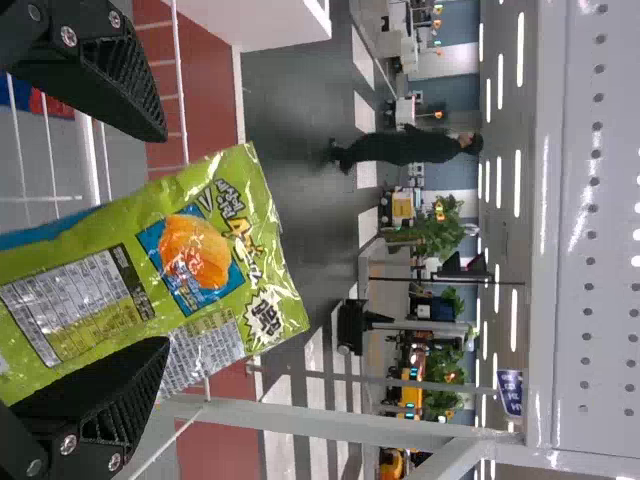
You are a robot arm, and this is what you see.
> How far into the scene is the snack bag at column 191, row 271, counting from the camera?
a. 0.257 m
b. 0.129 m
a.
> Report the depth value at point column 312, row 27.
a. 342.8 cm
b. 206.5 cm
b.
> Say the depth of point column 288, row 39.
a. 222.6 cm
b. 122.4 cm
a.
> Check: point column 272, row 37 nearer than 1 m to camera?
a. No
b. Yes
a.
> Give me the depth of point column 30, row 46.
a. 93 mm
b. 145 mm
a.
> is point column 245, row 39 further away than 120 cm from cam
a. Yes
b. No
a.
